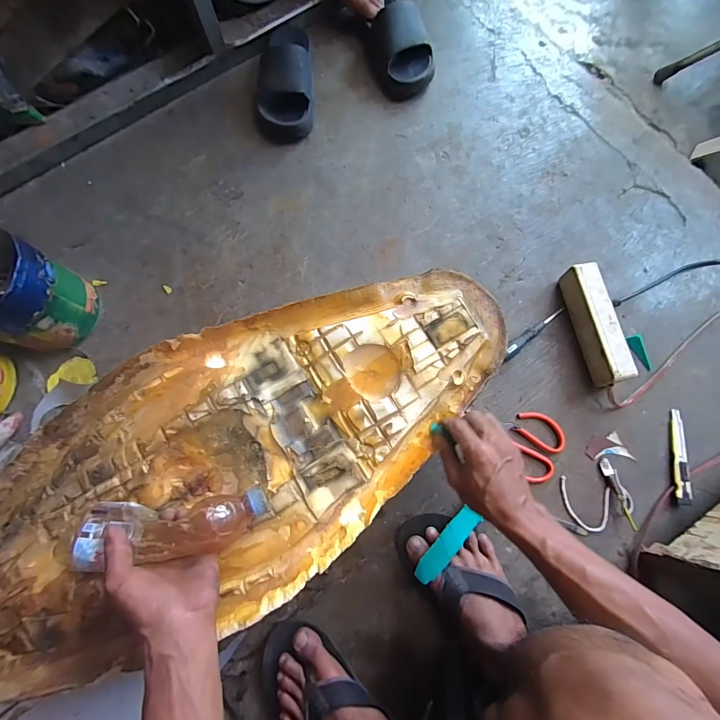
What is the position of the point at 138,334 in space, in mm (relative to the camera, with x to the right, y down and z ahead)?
(-384, -44, 632)

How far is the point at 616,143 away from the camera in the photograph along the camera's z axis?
710mm

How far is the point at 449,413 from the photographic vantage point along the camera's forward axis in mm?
493

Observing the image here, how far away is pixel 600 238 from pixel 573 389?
0.946 feet

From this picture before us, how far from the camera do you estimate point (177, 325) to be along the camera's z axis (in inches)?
25.01

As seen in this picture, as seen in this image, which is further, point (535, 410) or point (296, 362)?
point (535, 410)

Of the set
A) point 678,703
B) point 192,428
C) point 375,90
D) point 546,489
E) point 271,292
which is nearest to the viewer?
point 678,703

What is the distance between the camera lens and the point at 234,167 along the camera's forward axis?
0.708 meters

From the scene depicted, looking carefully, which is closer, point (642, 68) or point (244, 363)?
point (244, 363)

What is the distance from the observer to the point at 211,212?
68.1cm

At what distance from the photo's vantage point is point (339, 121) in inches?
28.88

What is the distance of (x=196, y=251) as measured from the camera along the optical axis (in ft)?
2.180

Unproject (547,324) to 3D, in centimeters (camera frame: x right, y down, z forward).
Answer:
(32.0, -6.1, 62.4)

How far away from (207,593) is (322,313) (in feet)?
1.129

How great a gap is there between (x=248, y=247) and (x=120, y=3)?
0.506m

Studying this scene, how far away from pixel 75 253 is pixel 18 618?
1.840 ft

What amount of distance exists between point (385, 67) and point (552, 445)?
776 mm

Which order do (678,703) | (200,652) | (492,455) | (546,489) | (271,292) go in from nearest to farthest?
(678,703)
(200,652)
(492,455)
(546,489)
(271,292)

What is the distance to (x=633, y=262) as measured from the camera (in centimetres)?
65.4

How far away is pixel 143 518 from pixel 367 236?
549mm

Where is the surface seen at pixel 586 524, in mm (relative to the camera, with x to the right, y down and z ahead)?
(342, 247, 550)

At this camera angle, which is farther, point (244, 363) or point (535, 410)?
point (535, 410)

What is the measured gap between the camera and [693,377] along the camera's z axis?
61.0cm
